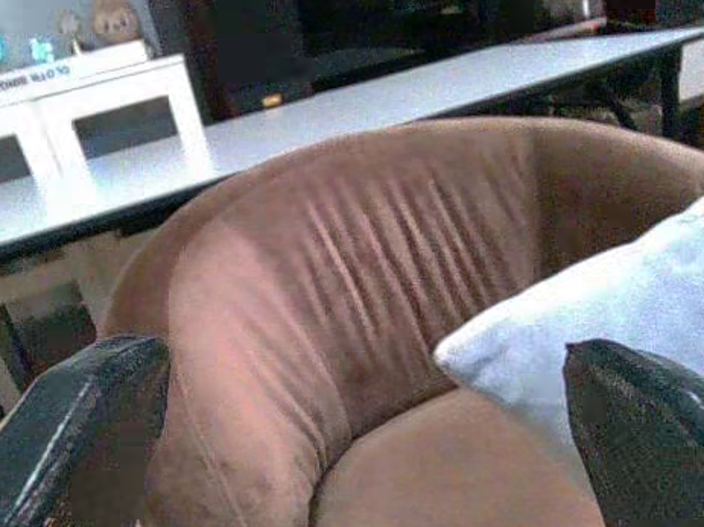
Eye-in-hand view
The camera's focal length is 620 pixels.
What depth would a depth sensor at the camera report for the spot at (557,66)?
approximately 47.2 in
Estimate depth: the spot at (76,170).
approximately 50.1 in
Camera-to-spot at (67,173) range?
approximately 49.3 in
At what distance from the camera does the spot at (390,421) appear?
approximately 32.7 in
